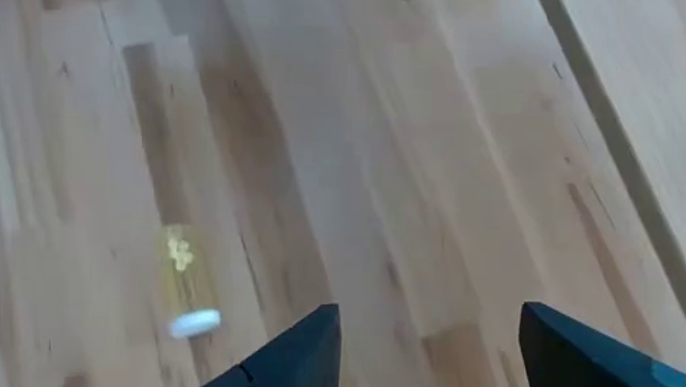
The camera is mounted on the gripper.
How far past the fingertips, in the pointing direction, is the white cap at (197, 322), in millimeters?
Around 133 mm forward.
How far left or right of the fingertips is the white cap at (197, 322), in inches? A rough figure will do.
Around 5 in to the left.
